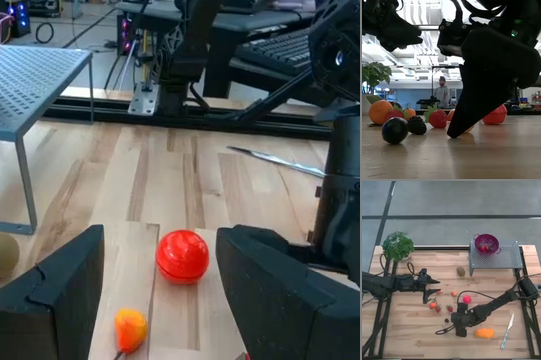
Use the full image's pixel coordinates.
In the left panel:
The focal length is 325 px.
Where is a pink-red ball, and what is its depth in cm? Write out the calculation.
Pixel: (182, 256)
Edges: (182, 229), (182, 284)
Span in the image = 284 − 229 = 55 px
True span ≈ 5.4 cm
Distance = focal length × true span / span in the image = 325 × 5.4 / 55 = 31.9 cm
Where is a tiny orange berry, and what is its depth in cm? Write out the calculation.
Pixel: (129, 327)
Edges: (114, 334), (146, 333)
Span in the image = √((146 − 114)² + (334 − 333)²) = 32 px
True span ≈ 2.7 cm
Distance = focal length × true span / span in the image = 325 × 2.7 / 32 = 27.4 cm
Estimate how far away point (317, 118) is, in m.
0.29
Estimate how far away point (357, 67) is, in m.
0.22
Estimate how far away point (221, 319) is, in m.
0.30
